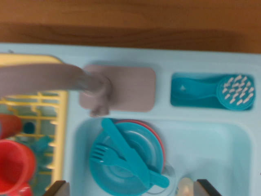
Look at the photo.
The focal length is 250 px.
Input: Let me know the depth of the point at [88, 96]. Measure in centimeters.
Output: About 23.1 cm
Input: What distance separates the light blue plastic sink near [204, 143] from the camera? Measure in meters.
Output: About 0.340 m
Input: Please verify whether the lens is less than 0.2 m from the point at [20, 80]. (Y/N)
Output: Y
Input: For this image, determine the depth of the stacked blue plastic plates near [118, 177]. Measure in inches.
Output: About 13.2 in
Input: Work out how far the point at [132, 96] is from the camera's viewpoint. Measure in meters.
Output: About 0.266 m
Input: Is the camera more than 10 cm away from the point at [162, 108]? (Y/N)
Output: Y
